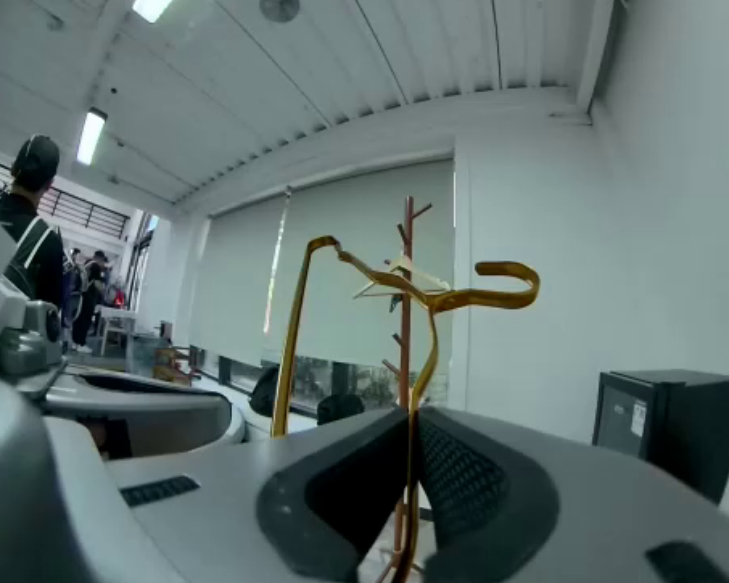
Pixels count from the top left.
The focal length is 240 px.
(1) Any idea how far the point at (269,190) is from the point at (515,256)?
[A] 4.4 feet
[B] 8.5 feet
[C] 2.2 feet
Solution: [B] 8.5 feet
(2) Give me the range from the camera to the point at (269,190).
[A] 5.9 feet
[B] 12.5 feet
[C] 4.1 feet
[D] 8.6 feet
Solution: [D] 8.6 feet
(3) At what distance from the camera does the point at (433,248) appear?
[A] 9.1 feet
[B] 15.6 feet
[C] 26.9 feet
[D] 5.3 feet
Solution: [D] 5.3 feet
